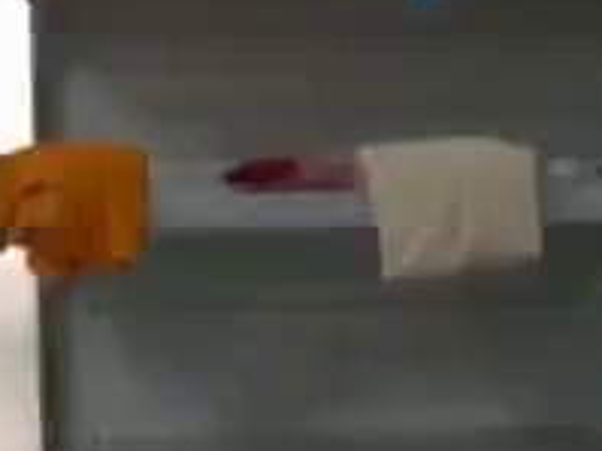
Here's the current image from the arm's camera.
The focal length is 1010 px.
Input: Now determine: point (176, 404) or point (506, 180), which is farther from the camera?
Output: Point (176, 404)
Input: What's the depth of point (113, 62) in this frame?
Output: 1.60 meters
Input: What's the as-the-crow-flies distance from point (68, 110) to point (415, 104)?
Output: 0.53 meters
Input: What is the distance between the camera and point (68, 110)?
Output: 1.60 meters
Input: Give me the depth of point (415, 104).
Output: 1.56 meters
Input: What's the spatial distance between point (176, 404) and point (113, 62)?
Output: 0.52 meters
Input: What's the distance to point (158, 122) from the camera position?
Output: 1.59 meters
